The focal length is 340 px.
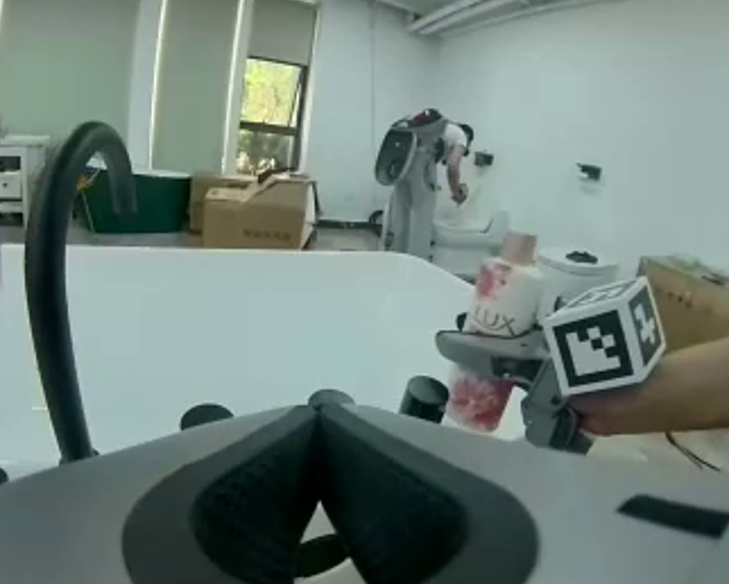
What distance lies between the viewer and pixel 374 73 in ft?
11.246

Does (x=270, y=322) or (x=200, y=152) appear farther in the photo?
(x=200, y=152)

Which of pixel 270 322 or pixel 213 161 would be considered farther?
pixel 213 161

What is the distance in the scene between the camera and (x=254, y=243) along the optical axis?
240.6 centimetres

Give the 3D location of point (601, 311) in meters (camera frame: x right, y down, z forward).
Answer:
(0.162, 0.016, 0.216)

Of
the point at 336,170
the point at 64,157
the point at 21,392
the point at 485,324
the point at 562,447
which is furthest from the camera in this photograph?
the point at 336,170

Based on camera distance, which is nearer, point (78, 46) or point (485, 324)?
point (485, 324)

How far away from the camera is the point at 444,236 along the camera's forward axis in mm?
2832

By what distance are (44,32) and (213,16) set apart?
1.669 meters

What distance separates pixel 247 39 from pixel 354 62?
1.201m

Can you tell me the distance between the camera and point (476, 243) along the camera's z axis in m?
2.899

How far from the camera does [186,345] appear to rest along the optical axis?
0.801 m

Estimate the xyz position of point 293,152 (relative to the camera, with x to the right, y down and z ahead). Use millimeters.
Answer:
(-797, -1589, 3615)

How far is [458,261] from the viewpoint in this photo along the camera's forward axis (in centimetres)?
294.2

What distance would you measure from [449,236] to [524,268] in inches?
102.97

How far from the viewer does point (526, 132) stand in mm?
2727

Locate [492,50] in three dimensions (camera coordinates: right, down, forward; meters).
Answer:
(1.356, -2.372, 2.873)

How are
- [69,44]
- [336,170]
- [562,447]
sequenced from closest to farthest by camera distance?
[562,447] < [69,44] < [336,170]

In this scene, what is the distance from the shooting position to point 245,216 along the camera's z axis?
2.293m

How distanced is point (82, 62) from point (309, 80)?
91.01 inches

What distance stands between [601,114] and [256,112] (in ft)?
10.517

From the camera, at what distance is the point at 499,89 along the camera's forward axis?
9.529 feet

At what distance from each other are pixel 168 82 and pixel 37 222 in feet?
11.696
